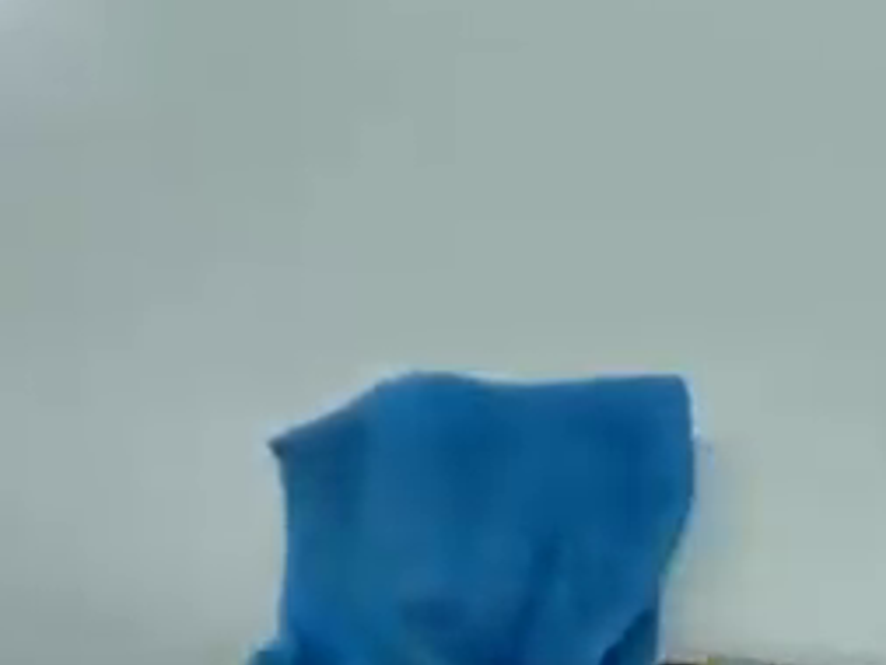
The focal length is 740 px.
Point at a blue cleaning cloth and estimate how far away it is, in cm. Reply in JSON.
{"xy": [485, 530], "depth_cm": 11.2}
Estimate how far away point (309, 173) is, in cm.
21.5
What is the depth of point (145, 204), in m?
0.238
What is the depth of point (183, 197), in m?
0.231
